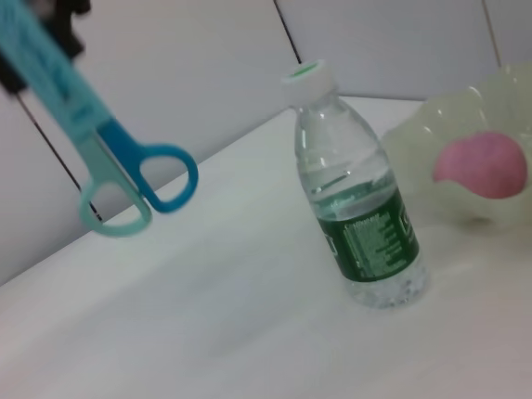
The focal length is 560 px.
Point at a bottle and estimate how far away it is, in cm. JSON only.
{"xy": [353, 189], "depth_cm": 36.3}
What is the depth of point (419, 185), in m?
0.491
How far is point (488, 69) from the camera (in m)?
0.588
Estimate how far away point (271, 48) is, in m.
0.896
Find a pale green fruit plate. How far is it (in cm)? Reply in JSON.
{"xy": [439, 130], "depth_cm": 54.2}
